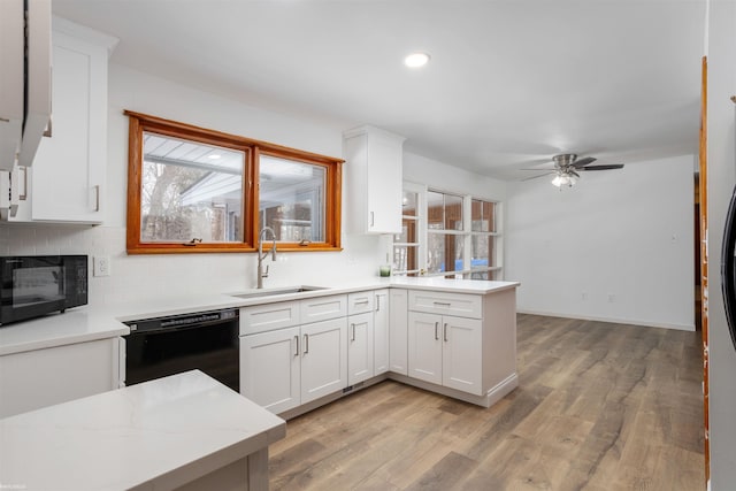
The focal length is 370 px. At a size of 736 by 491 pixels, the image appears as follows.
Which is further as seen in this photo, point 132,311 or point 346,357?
point 346,357

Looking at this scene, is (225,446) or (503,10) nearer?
(225,446)

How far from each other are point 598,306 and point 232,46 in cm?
615

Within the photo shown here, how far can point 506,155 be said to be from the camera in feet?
16.0

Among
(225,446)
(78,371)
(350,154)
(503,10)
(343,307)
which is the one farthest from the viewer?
(350,154)

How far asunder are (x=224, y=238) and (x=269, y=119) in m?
1.09

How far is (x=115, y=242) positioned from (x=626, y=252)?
640 centimetres

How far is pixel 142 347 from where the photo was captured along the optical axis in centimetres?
191

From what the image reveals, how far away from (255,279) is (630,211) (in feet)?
18.2

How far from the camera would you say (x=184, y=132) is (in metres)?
2.68

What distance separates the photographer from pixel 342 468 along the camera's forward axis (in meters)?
2.06

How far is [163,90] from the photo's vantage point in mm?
2566

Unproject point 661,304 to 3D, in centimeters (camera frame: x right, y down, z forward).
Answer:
(423, 84, 534)

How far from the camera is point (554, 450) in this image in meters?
2.25

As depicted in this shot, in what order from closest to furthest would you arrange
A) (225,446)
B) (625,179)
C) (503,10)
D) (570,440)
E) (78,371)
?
(225,446) → (78,371) → (503,10) → (570,440) → (625,179)

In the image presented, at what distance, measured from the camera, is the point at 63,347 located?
154 cm

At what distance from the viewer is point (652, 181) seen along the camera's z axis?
537 cm

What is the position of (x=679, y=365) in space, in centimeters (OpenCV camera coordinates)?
(314, 121, 374)

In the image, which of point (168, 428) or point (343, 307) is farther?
point (343, 307)

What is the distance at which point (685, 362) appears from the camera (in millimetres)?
3805

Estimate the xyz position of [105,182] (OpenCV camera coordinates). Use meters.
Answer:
(-1.42, -0.34, 2.00)

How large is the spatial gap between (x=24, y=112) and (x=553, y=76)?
2929 mm

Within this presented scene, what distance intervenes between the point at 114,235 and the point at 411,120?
254 cm
